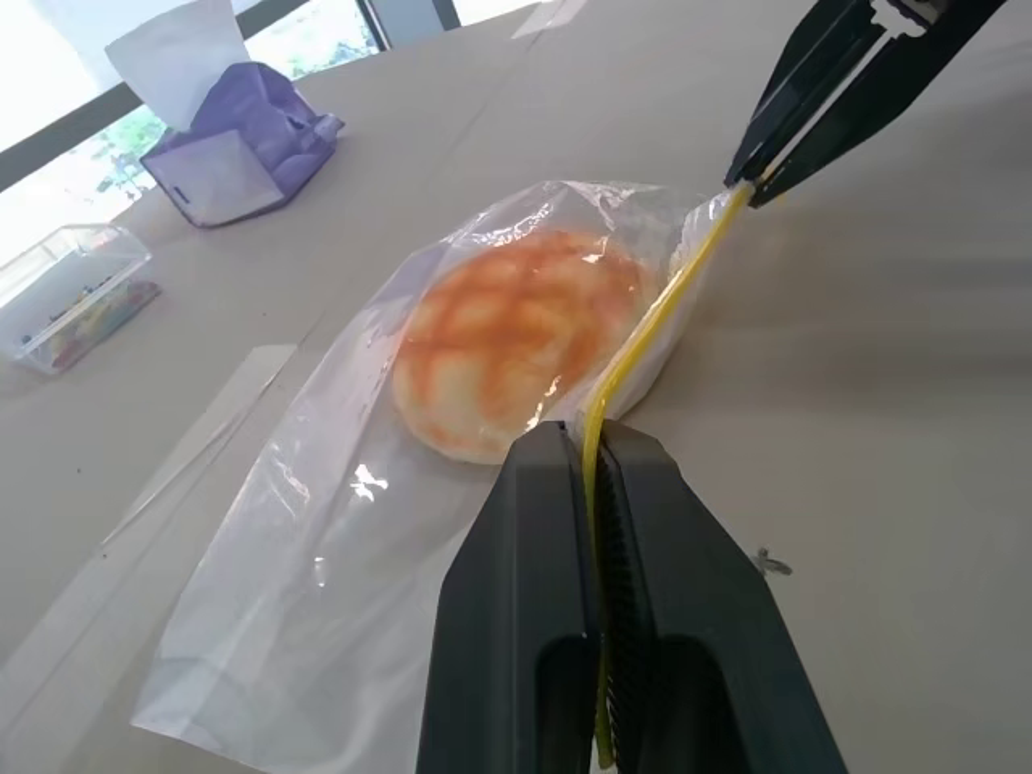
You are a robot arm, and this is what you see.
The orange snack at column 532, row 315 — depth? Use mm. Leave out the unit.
189

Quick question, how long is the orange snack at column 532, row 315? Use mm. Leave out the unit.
92

